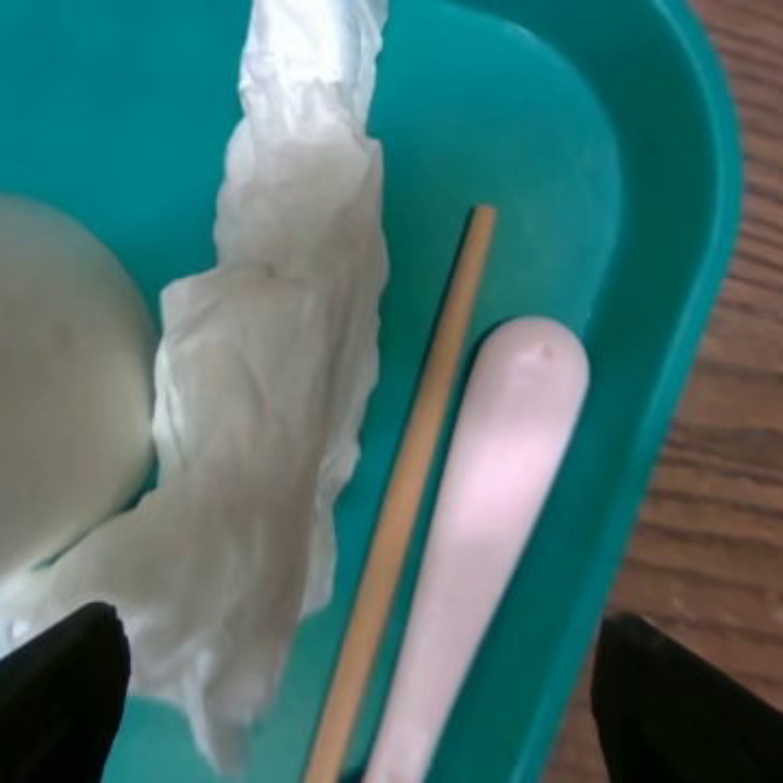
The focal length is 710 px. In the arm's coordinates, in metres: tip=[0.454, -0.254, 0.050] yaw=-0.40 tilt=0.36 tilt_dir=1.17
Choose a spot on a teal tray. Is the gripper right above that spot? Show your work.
Teal tray: at (551, 116)
Going straight down, the gripper lands at: (359, 538)
Offset right in the image ≈ 0.035 m
Offset up in the image ≈ 0.082 m
Image right, in the arm's axes = (cos(yaw), sin(yaw)) = (cos(-0.40), sin(-0.40)) = (0.921, -0.389)
Image up, in the arm's axes = (-sin(yaw), cos(yaw)) = (0.389, 0.921)
Move = offset right × image right + offset up × image up = 0.035 × (0.921, -0.389) + 0.082 × (0.389, 0.921) = (0.064, 0.062) m
Goal = tip + move = (0.454, -0.254) + (0.064, 0.062) = (0.518, -0.192) m
Length of the move = √(0.064² + 0.062²) = 0.089 m
Lined up (within 0.02 m)? 0.089 ≥ 0.02, so no
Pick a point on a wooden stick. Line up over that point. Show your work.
Wooden stick: at (451, 336)
Going straight down, the gripper lands at: (359, 538)
Offset right in the image ≈ 0.016 m
Offset up in the image ≈ 0.041 m
Image right, in the arm's axes = (cos(yaw), sin(yaw)) = (cos(-0.40), sin(-0.40)) = (0.921, -0.389)
Image up, in the arm's axes = (-sin(yaw), cos(yaw)) = (0.389, 0.921)
Move = offset right × image right + offset up × image up = 0.016 × (0.921, -0.389) + 0.041 × (0.389, 0.921) = (0.031, 0.032) m
Goal = tip + move = (0.454, -0.254) + (0.031, 0.032) = (0.485, -0.222) m
Length of the move = √(0.031² + 0.032²) = 0.045 m
Lined up to begin with (within 0.02 m)? 0.045 ≥ 0.02, so no
